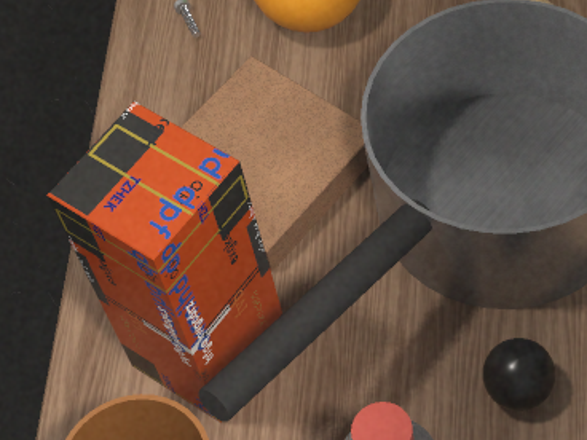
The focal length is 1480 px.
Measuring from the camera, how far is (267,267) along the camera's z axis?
0.839 metres

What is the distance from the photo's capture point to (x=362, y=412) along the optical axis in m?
0.730

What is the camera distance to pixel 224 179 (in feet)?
2.448

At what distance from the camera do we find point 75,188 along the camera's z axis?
753mm

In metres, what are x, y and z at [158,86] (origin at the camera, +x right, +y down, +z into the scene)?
(-0.092, -0.091, 1.031)

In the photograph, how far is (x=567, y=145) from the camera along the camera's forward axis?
959 millimetres

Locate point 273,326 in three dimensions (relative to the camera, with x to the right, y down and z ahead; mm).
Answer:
(-10, 56, 792)

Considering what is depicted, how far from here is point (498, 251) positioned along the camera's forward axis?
2.769ft

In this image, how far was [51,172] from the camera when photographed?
2.042 m

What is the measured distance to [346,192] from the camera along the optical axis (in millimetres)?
967

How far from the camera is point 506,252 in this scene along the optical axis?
0.845 m
